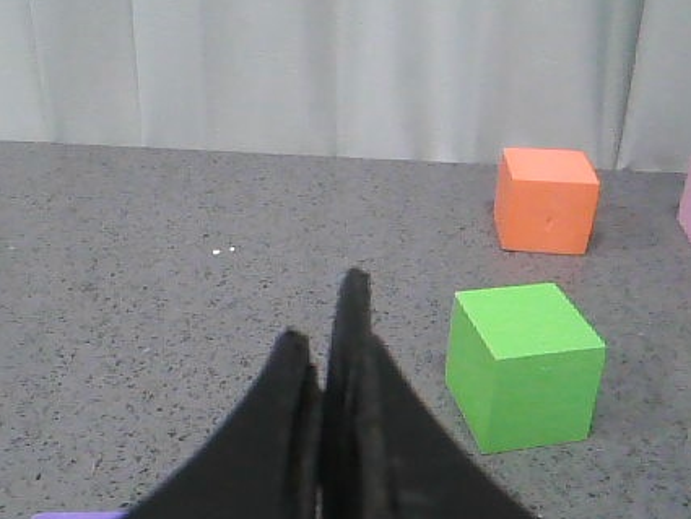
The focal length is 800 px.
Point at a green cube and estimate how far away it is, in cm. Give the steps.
Position in the image: (525, 355)
Opposite edges: (517, 287), (533, 446)
Apparent span = √((533 − 517)² + (446 − 287)²) = 160 px
Real span ≈ 8.4 cm
Depth = focal length × real span / apparent span = 800 × 8.4 / 160 = 42.0 cm
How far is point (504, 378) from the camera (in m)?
0.40
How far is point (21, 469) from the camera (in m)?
0.40
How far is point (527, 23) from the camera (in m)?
0.69
